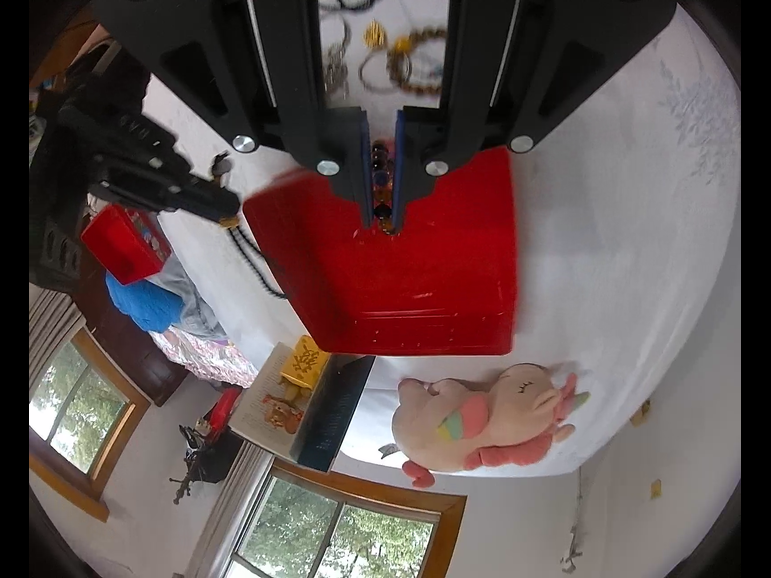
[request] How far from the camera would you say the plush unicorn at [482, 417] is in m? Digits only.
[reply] 0.32
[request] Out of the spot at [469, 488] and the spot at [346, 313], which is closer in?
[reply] spot at [346, 313]
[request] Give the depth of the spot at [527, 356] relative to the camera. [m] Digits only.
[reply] 0.36
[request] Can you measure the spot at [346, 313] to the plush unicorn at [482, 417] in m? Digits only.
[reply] 0.24
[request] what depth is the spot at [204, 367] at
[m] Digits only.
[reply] 1.85
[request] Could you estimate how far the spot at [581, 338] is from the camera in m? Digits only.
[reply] 0.31
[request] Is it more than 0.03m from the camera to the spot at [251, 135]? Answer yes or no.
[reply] Yes.
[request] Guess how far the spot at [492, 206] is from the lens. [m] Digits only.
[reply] 0.25
